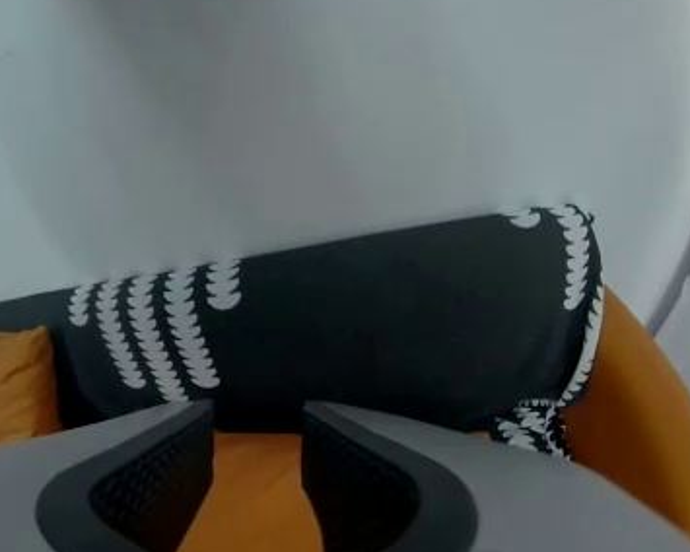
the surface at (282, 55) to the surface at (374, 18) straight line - 3.7 inches
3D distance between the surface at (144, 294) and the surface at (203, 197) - 6.2 inches
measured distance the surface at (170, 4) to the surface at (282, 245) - 11.7 inches
